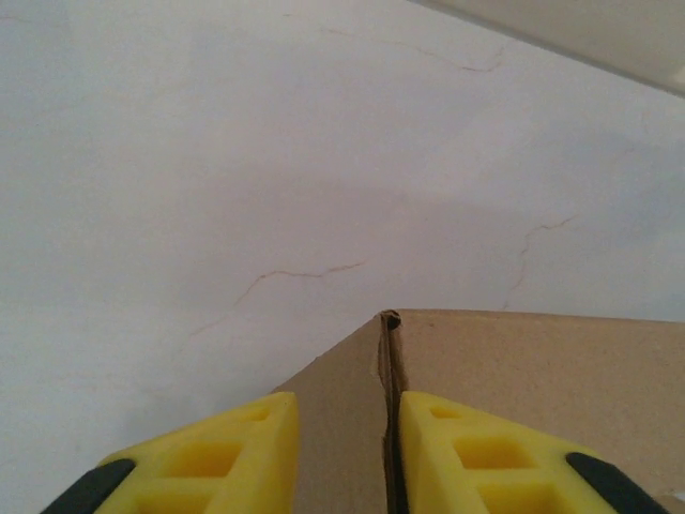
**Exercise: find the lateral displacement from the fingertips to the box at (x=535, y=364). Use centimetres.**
5.3 centimetres to the right

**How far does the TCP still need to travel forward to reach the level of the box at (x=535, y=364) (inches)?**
about 1.0 inches

